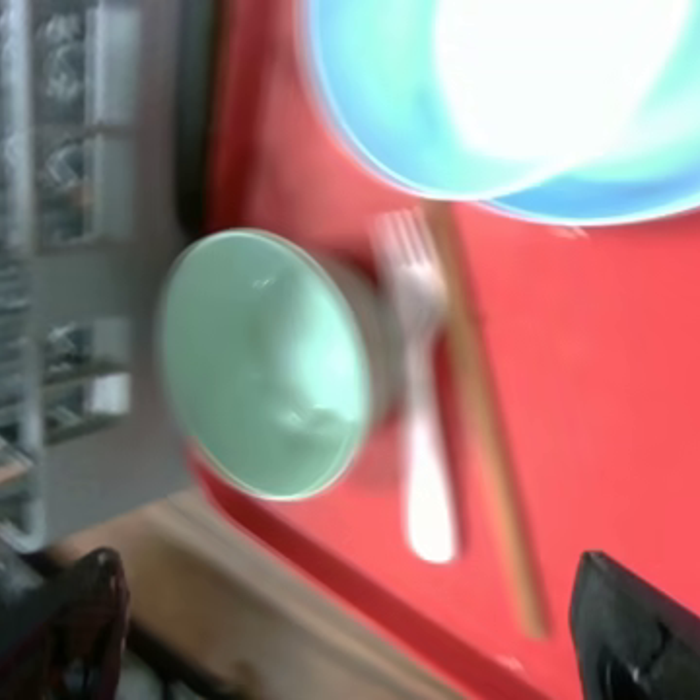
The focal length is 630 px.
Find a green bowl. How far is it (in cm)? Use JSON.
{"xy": [273, 333], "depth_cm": 32.3}
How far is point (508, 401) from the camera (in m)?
0.259
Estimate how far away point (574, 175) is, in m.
0.220
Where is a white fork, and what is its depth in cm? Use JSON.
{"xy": [413, 279], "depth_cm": 26.7}
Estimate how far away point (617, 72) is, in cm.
20.7
